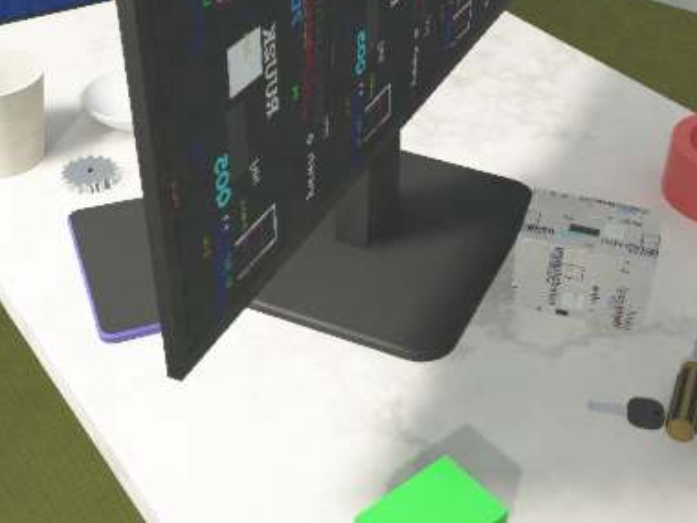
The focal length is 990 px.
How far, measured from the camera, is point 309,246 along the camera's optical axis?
0.712m

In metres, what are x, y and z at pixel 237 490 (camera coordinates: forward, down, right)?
(0.557, 0.125, -0.060)

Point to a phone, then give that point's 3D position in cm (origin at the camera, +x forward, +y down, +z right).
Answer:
[116, 268], at (69.4, 0.5, -15.7)

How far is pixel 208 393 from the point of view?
61.4cm

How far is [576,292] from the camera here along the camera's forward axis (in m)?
0.653

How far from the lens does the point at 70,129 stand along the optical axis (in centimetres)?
85.3

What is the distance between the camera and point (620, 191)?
30.99 inches

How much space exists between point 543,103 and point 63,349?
0.482m

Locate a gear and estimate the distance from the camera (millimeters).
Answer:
(90, 175), 783 millimeters

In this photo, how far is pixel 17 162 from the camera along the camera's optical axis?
31.06 inches

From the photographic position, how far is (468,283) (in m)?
0.680

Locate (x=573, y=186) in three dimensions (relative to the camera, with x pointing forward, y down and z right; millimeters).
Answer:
(793, -61, 182)

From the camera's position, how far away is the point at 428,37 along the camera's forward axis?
67.1 cm

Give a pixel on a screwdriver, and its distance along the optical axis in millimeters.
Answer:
(688, 395), 586 millimeters
